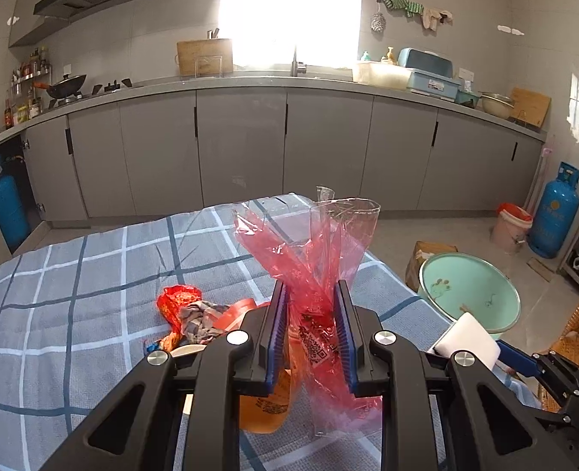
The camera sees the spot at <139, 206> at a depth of 1318 mm.
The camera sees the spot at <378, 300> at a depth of 373 mm.
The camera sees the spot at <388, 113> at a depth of 1167 mm.
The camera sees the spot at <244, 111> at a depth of 1113 mm.
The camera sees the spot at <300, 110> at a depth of 1136 mm.
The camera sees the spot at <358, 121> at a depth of 1184 mm.
